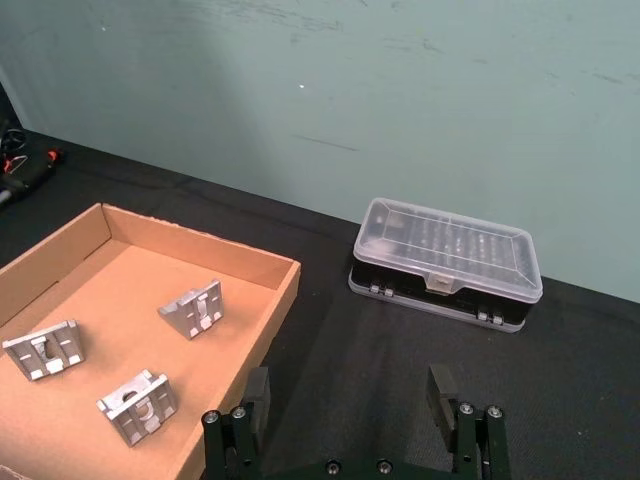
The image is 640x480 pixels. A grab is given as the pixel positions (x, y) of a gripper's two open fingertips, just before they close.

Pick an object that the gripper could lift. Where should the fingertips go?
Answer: [[84, 464], [200, 384]]

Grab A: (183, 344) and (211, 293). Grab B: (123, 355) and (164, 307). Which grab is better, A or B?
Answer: A

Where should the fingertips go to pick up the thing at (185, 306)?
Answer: [[140, 330], [249, 307]]

